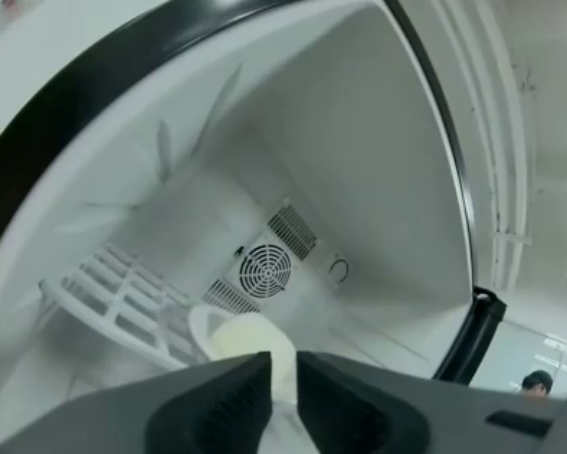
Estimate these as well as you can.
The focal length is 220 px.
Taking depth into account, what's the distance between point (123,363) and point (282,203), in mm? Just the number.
315
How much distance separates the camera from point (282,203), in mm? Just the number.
313
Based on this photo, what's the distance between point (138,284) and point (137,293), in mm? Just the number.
19
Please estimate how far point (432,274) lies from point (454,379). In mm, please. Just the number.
147
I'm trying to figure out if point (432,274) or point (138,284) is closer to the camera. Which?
point (138,284)
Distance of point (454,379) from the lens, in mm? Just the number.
197
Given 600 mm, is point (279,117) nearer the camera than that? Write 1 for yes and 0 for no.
1
